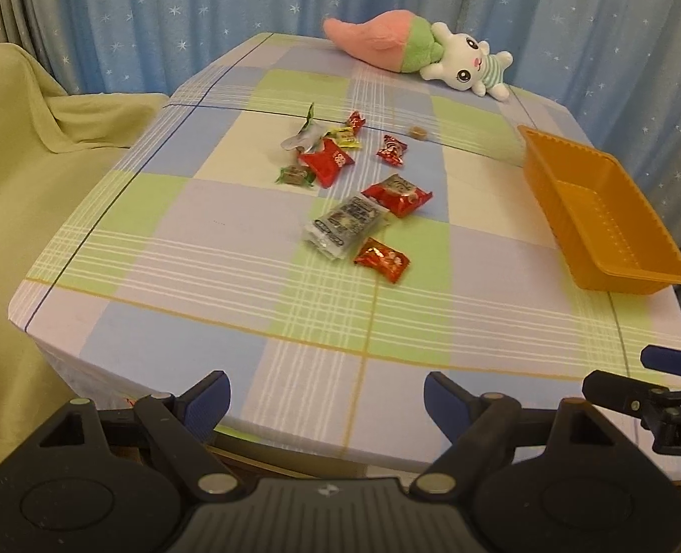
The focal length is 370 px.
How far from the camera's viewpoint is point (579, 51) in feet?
2.180

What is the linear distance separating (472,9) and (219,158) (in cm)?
72.5

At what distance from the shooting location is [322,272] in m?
0.335

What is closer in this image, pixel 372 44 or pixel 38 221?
pixel 372 44

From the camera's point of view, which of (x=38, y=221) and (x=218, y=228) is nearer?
(x=218, y=228)

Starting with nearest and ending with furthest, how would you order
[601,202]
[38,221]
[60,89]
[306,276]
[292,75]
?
[306,276] < [601,202] < [292,75] < [38,221] < [60,89]

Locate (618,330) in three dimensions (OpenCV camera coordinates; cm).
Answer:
(31.9, 5.8, 33.8)

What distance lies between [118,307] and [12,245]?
0.793m

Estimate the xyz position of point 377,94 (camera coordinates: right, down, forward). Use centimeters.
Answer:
(6.5, -31.0, 58.1)

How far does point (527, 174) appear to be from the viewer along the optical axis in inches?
18.81

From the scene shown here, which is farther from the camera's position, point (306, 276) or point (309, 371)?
point (306, 276)

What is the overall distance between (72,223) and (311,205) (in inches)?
10.67

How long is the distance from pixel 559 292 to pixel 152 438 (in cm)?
40.5

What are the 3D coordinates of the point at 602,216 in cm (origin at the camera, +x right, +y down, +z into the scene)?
(40.7, -9.6, 47.1)

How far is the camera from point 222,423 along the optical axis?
24.8 centimetres

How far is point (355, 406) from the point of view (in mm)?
262

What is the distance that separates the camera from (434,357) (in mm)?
296

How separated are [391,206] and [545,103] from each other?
25.92 inches

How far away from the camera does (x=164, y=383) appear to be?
25.1 cm

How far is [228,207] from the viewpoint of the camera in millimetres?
373

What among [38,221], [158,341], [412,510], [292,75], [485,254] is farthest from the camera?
[38,221]

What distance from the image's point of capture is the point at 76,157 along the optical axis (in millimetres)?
915

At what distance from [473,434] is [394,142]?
0.436 metres
